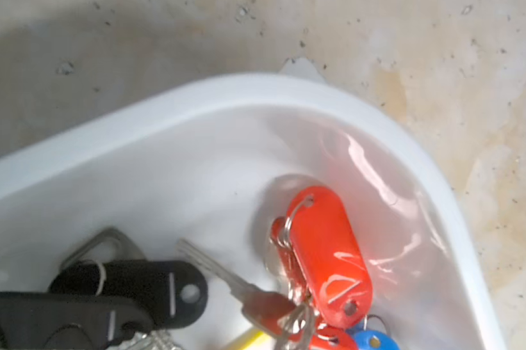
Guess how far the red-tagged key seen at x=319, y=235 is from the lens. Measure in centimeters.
14.6 cm
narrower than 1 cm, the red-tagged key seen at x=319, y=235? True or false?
False
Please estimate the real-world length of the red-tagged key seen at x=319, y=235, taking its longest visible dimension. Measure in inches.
1.9 in
